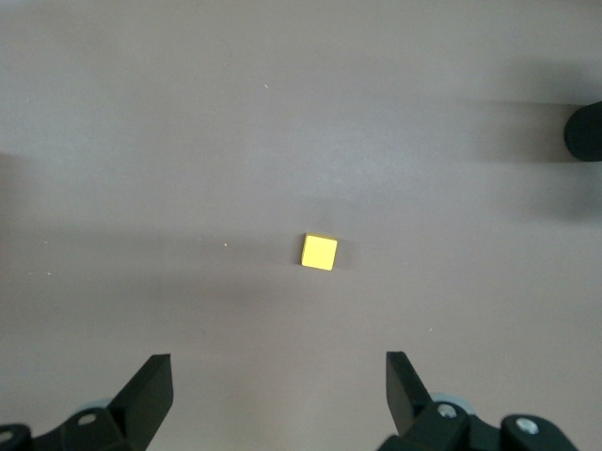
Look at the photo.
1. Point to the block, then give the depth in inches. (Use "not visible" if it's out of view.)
(319, 253), 23 inches
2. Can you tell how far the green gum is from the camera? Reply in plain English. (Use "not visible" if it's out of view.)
not visible
